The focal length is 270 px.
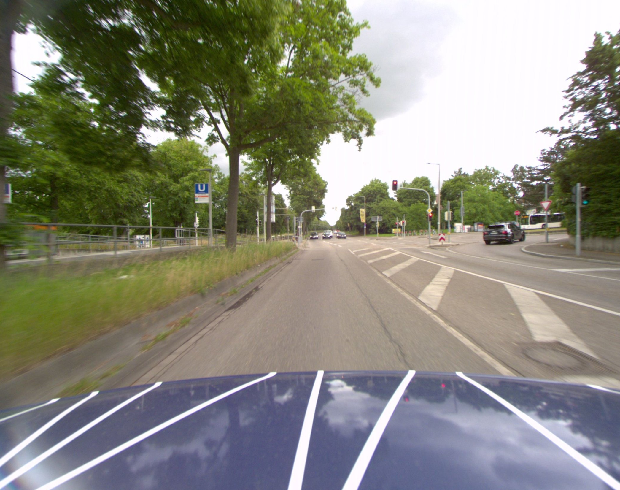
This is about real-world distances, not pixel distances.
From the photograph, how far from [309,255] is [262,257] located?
930cm

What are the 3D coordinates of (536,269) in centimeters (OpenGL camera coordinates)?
(859, -90, -989)

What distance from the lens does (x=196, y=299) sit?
5.64 metres

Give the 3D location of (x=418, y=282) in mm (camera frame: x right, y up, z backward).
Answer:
(3302, -1119, -8075)

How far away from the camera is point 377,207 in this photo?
72.4m

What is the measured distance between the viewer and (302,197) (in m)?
50.1

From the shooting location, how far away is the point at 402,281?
8.29 m

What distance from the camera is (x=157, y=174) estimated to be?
6787 mm

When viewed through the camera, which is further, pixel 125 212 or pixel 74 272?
pixel 125 212

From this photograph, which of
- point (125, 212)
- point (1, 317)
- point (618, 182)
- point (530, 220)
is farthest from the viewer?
point (530, 220)

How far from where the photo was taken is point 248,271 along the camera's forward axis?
9.44 metres

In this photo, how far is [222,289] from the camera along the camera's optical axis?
274 inches

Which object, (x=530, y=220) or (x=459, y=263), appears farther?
(x=530, y=220)

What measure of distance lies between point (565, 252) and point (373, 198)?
63.2 metres

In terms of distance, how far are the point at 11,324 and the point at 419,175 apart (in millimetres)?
84267

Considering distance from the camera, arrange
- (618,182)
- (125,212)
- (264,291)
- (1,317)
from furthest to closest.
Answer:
(125,212), (618,182), (264,291), (1,317)

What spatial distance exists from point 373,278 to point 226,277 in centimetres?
469

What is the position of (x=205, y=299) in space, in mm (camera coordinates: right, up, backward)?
(-2164, -1141, -5813)

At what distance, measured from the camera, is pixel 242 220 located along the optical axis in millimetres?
55363

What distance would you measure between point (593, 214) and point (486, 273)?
34.4ft

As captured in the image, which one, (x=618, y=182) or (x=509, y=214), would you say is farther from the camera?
(x=509, y=214)

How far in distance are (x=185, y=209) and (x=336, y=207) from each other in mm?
25931

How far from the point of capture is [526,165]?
61.5 meters
